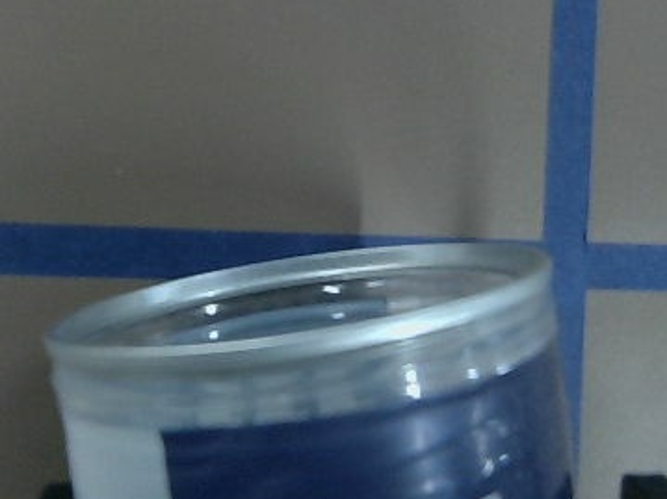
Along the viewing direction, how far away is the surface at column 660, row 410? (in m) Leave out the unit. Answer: 0.191
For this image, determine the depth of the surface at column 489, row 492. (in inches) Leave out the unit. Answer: 5.2
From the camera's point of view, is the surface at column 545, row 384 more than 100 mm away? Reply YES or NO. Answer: YES
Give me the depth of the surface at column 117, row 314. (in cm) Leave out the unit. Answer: 16.1
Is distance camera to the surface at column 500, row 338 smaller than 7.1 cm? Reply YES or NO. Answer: NO
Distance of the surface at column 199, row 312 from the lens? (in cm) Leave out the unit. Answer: 16.3
